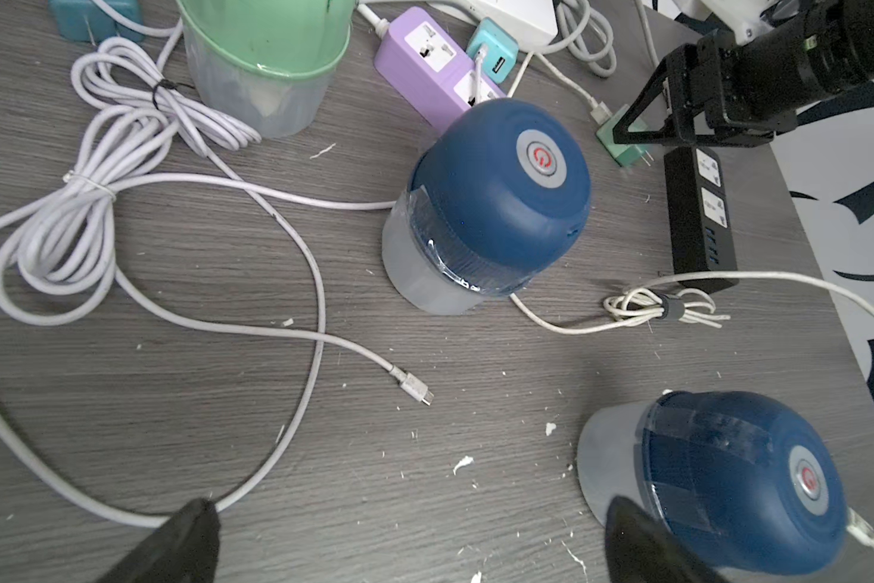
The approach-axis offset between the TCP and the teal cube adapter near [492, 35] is 32.5 centimeters.
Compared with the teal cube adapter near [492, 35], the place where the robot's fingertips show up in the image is lower.
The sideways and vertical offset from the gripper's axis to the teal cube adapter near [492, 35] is 7.6 centimeters right and 11.9 centimeters up.
